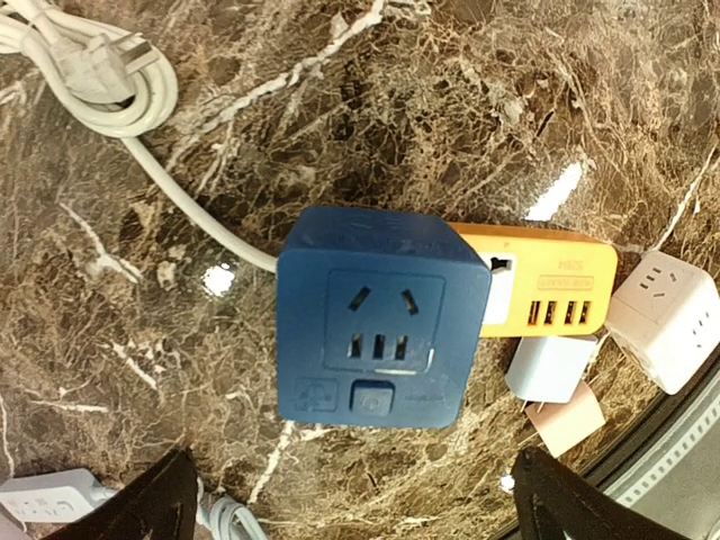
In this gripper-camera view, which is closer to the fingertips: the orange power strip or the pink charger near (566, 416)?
orange power strip
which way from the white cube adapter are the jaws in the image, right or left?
left
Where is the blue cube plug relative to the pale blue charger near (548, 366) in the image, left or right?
left
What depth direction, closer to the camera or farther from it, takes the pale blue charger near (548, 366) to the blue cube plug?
closer
